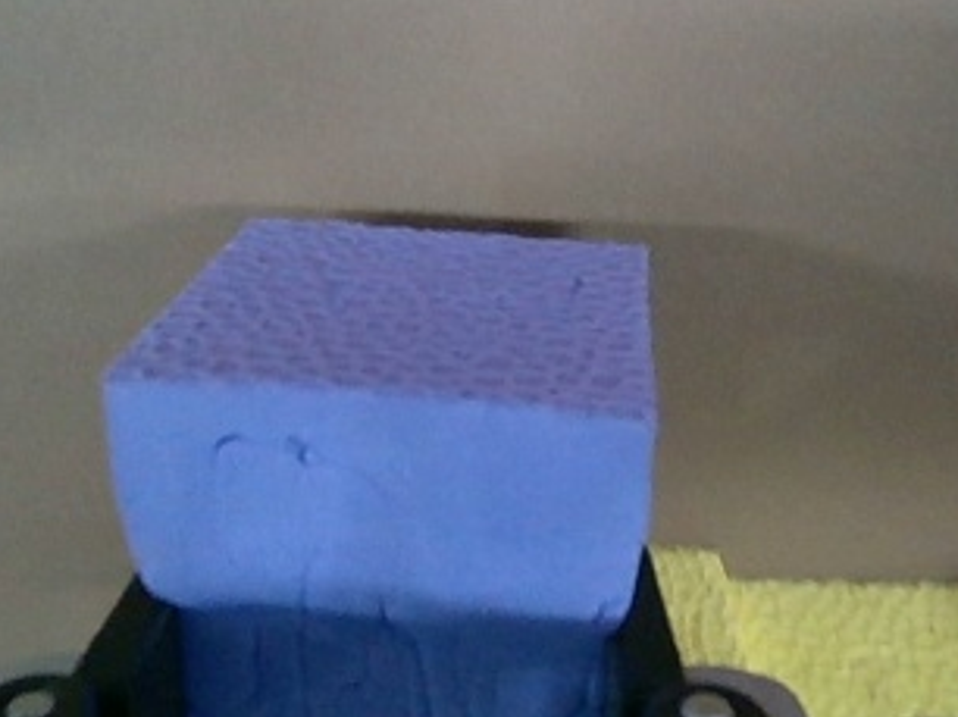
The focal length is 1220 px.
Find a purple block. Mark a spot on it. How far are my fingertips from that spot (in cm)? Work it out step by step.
Where the fingertips would meet: at (400, 641), depth ~ 16.4 cm
Purple block: at (374, 421), depth ~ 12.5 cm
Ahead = object depth - fingertip depth = 12.5 - 16.4 = -3.9 cm
Right of the fingertips ~ 0.0 cm
Down from the fingertips ~ -3.8 cm
Straight-line distance = sqrt(ahead**2 + right**2 + down**2) = sqrt((-3.9)**2 + 0.0**2 + (-3.8)**2) = 5.4 cm
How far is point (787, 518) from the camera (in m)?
0.221
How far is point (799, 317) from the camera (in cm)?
20.9
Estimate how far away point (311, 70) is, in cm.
19.7
